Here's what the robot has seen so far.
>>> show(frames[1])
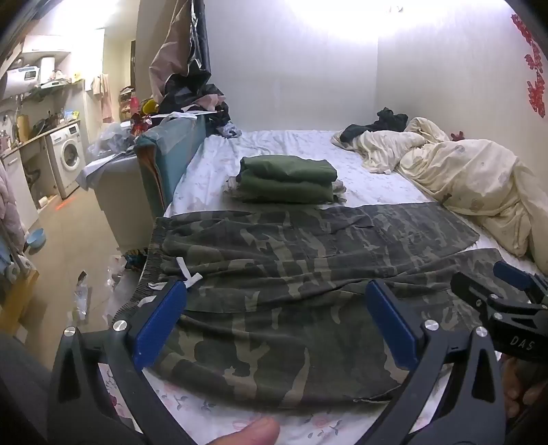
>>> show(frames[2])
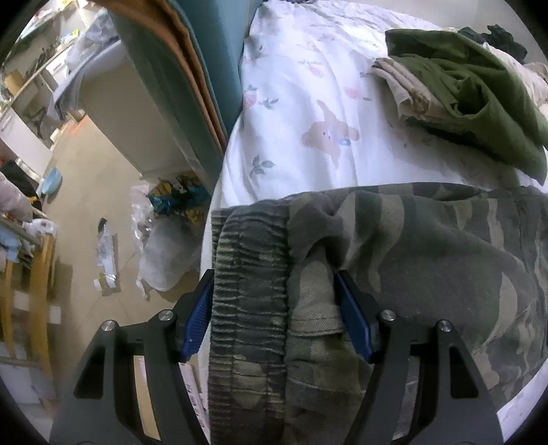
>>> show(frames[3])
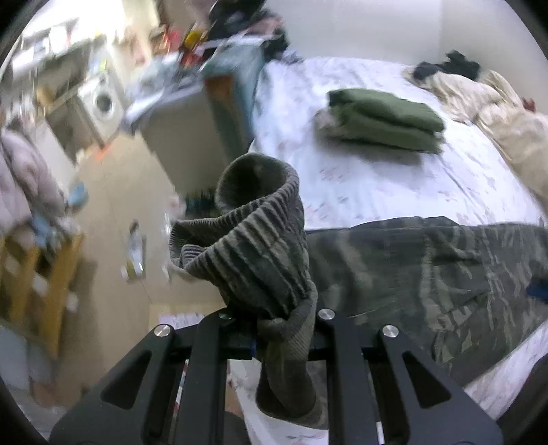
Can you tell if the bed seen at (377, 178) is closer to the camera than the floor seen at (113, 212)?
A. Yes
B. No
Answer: A
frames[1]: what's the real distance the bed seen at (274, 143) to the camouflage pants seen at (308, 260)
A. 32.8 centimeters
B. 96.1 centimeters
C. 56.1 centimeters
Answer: B
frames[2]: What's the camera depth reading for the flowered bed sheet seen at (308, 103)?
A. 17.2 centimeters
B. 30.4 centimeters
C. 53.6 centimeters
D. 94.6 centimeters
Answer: A
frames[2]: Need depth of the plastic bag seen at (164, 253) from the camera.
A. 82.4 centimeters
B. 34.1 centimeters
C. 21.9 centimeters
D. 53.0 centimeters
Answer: D
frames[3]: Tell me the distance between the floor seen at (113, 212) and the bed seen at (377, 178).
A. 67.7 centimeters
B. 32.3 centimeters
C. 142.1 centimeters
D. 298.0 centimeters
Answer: C
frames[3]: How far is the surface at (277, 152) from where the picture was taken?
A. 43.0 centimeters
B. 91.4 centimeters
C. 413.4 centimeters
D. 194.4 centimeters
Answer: A
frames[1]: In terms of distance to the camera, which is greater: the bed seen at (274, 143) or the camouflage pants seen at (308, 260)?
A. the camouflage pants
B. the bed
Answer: B
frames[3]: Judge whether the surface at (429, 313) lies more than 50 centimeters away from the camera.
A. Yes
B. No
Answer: B
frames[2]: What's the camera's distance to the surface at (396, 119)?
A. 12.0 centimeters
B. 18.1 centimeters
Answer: B
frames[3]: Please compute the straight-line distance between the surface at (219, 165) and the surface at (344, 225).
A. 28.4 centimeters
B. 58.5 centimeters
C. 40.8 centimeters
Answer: B
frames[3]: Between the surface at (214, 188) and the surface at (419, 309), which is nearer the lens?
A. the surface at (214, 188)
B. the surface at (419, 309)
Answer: B
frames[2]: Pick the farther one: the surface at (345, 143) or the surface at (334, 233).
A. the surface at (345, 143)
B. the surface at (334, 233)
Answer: A
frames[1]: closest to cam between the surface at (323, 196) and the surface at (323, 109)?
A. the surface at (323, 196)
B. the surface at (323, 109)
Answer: A
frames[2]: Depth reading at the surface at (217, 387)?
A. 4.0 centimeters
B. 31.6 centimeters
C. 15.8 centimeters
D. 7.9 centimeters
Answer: D
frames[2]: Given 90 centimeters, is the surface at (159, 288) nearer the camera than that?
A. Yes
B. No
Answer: A
